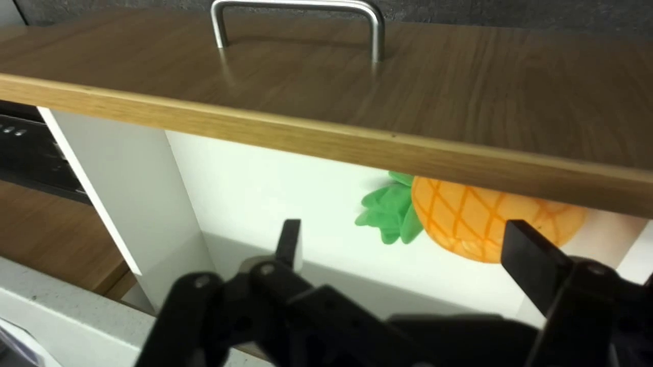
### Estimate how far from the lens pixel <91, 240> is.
43.8 centimetres.

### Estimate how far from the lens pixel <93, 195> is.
32.8 centimetres.

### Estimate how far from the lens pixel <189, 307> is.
9.7 centimetres.

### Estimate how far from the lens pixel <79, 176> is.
31.7 centimetres.

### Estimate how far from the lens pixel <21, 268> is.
39.6 centimetres.

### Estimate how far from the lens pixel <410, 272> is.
36.7 centimetres.

